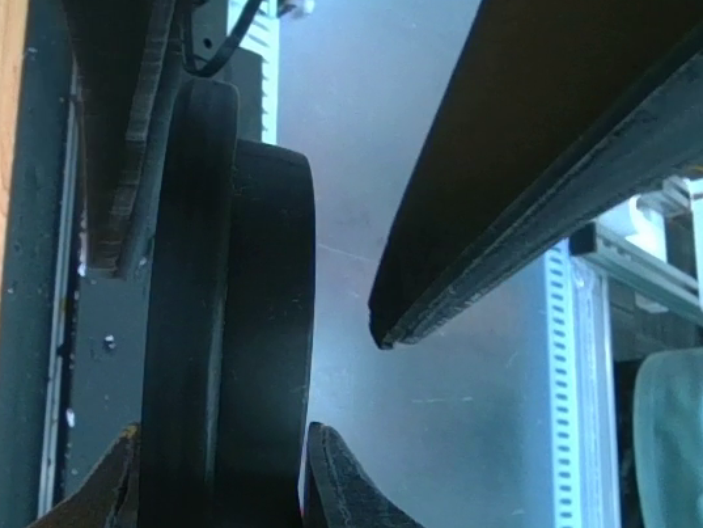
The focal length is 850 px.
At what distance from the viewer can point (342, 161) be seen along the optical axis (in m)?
0.572

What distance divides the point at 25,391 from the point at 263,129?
224 mm

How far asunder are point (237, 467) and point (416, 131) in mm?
562

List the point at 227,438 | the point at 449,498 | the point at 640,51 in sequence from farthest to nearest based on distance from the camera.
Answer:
the point at 449,498, the point at 227,438, the point at 640,51

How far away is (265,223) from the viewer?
0.367 feet

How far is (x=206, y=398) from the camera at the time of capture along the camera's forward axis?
3.92 inches

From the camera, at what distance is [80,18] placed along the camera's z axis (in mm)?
78

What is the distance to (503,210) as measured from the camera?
0.102 m

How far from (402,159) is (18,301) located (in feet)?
1.075

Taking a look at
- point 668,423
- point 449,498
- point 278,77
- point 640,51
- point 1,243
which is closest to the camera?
point 640,51

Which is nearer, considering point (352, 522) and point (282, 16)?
point (352, 522)

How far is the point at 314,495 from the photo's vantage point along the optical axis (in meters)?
0.111

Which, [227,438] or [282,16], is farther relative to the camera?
[282,16]

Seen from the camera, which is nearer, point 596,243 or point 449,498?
point 449,498

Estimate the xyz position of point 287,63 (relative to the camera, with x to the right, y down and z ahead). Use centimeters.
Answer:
(-4.2, -12.5, 54.7)

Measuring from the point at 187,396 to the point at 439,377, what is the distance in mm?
527

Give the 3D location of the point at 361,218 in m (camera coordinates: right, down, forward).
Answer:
(0.005, -0.030, 0.579)

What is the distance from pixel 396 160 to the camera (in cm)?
62.3

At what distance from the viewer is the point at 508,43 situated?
0.356 feet

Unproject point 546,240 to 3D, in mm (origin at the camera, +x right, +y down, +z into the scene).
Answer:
(23, -3, 107)

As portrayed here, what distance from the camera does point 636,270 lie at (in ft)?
2.878
